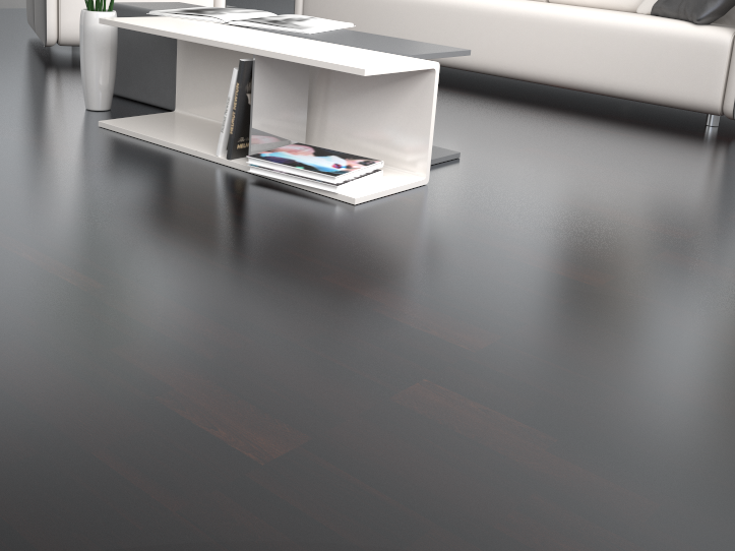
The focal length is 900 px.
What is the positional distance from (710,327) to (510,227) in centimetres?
56

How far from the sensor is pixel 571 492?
41.9 inches

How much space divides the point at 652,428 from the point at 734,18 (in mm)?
2859

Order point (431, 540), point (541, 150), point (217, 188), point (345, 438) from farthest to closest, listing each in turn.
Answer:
point (541, 150) → point (217, 188) → point (345, 438) → point (431, 540)

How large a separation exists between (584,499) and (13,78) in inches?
110

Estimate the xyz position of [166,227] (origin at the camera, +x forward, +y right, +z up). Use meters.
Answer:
(1.82, -0.40, 0.10)

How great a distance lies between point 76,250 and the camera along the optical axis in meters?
1.66

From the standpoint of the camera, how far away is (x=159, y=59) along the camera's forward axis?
2.85 m

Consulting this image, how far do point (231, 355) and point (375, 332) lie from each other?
0.77 feet

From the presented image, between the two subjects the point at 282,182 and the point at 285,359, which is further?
the point at 282,182

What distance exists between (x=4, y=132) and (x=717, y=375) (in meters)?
1.94

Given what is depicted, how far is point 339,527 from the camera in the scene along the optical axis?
978mm

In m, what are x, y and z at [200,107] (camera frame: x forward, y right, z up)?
(2.72, -0.51, 0.51)

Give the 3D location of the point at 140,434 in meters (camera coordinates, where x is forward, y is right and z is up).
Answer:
(1.11, -0.27, -0.19)

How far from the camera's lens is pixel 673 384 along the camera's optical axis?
1332 millimetres

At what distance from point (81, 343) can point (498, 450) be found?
24.1 inches

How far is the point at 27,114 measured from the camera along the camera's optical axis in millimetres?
2674

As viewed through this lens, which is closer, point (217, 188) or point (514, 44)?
point (217, 188)

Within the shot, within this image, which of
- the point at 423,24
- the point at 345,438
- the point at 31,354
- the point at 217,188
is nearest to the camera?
the point at 345,438

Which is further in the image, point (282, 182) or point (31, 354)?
point (282, 182)

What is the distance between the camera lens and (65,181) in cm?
206

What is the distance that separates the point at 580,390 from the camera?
4.25ft

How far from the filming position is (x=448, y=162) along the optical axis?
251 centimetres
